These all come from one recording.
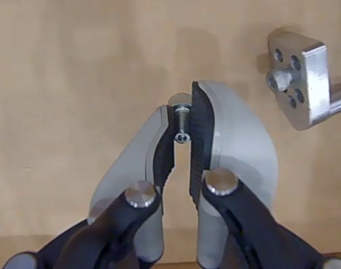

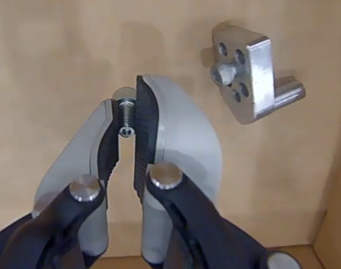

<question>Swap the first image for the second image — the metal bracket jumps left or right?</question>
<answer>left</answer>
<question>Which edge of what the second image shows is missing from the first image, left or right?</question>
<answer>right</answer>
